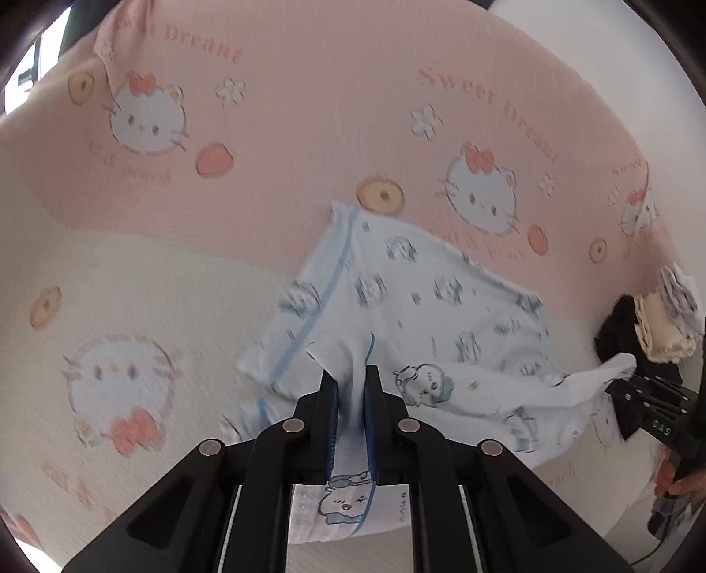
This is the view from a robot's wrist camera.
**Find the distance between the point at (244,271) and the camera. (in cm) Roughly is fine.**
Depth: 26 centimetres.

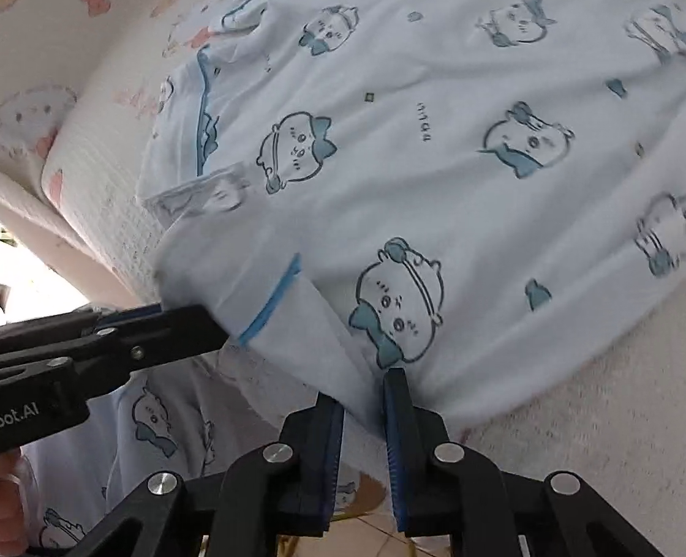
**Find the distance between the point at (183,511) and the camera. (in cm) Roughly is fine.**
Depth: 6 centimetres.

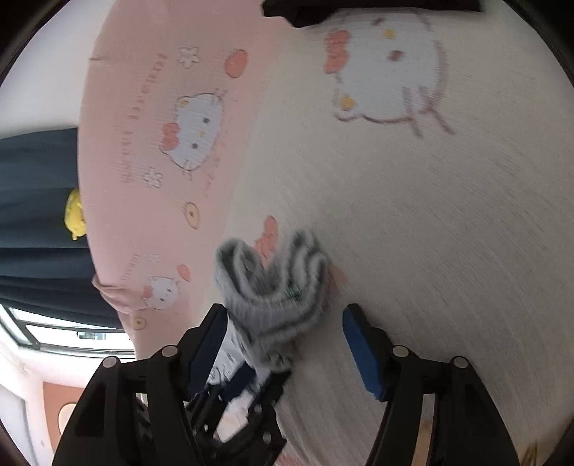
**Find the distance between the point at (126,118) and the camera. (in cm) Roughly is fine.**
Depth: 36 centimetres.

